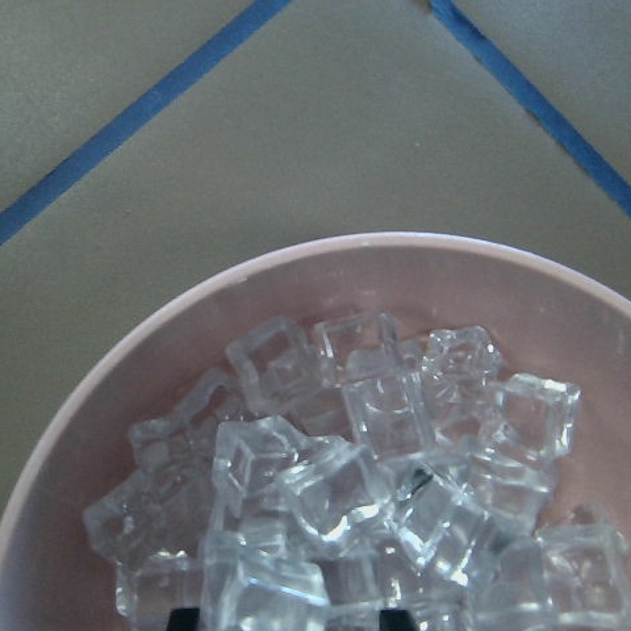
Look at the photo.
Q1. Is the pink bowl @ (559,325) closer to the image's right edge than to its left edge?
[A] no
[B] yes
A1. B

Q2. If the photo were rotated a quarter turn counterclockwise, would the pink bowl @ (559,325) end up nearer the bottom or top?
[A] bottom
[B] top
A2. B

